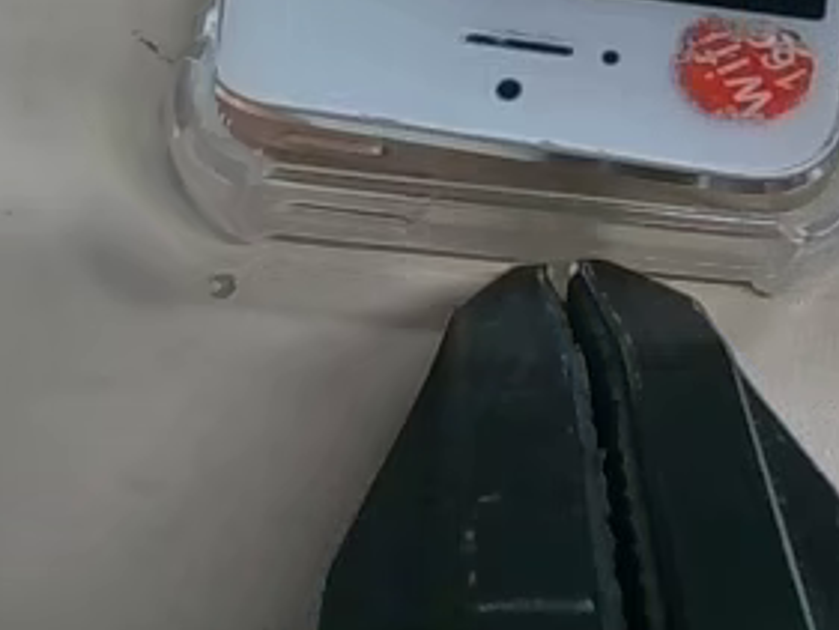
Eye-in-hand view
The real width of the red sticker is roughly 1.2 centimetres.
